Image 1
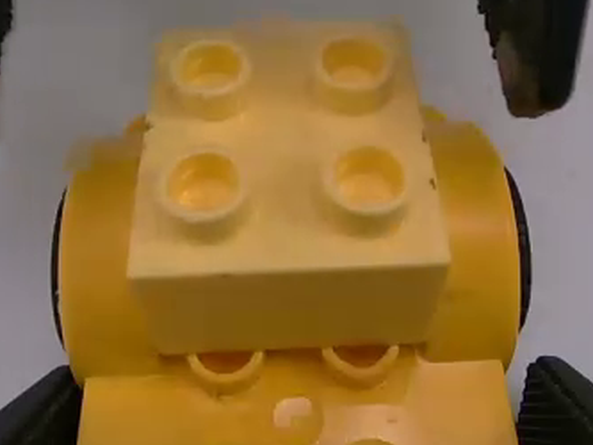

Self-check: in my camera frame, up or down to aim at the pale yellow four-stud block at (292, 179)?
up
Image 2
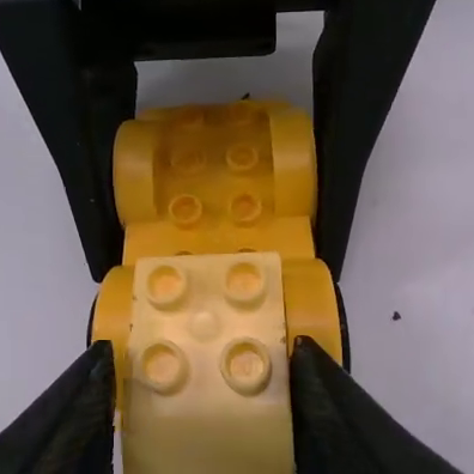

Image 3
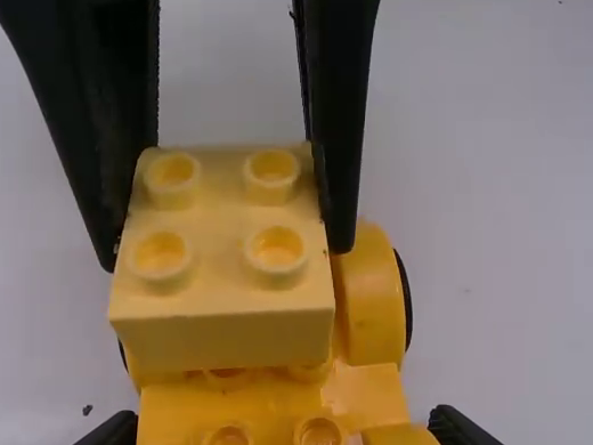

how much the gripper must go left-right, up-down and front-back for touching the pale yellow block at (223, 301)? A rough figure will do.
left by 1 centimeter, up by 4 centimeters, back by 2 centimeters
